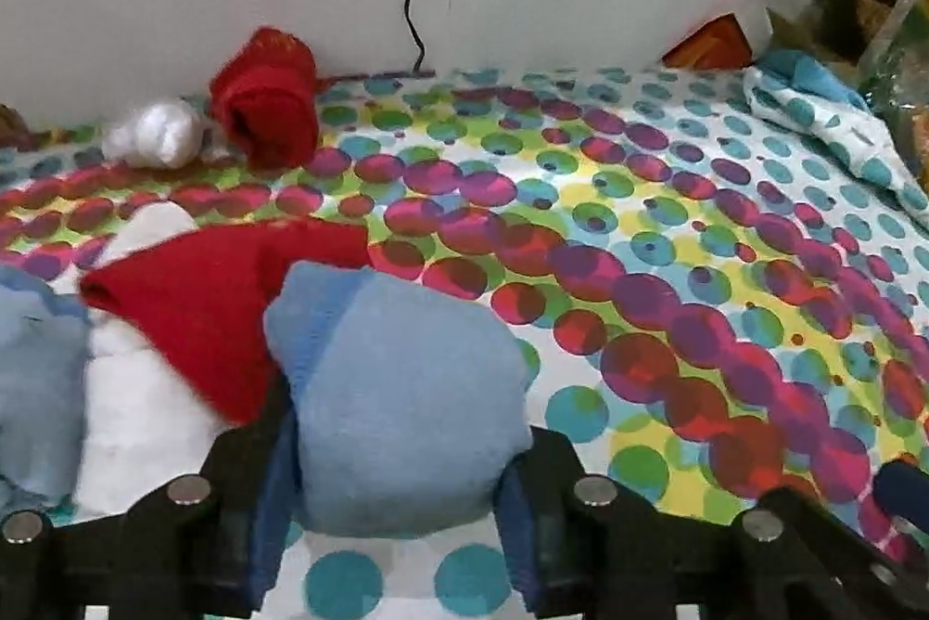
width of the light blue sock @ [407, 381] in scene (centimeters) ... 4.3
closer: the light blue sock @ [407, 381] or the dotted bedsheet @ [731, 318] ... light blue sock
